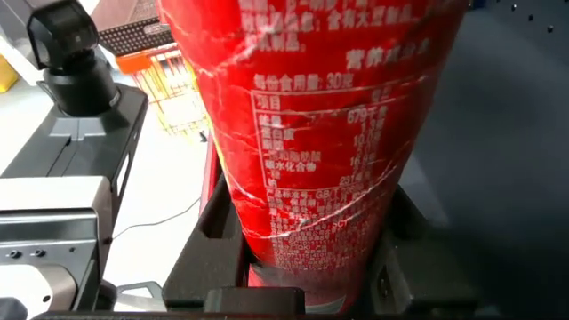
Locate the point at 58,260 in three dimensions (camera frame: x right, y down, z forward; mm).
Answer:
(-257, 117, 331)

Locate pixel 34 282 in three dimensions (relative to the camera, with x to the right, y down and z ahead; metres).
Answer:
(-0.257, 0.128, 0.299)

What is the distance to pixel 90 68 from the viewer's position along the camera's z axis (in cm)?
42.1

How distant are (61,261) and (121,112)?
0.24 metres

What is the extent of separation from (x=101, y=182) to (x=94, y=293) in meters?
0.13

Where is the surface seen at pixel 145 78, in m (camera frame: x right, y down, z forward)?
(-0.363, -0.213, 0.766)

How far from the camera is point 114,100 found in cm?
46.6

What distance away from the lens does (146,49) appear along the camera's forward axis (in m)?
0.71

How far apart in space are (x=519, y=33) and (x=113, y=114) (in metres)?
0.53

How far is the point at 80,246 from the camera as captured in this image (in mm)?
344

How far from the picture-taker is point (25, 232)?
0.34 metres

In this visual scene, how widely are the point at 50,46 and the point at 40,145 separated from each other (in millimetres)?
143

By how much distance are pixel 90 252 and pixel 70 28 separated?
0.28 metres

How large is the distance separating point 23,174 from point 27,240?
94 mm

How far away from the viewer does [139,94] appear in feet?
1.66

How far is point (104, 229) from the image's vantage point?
1.204 ft

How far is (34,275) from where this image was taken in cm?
30.5

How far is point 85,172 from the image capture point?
39.2 centimetres
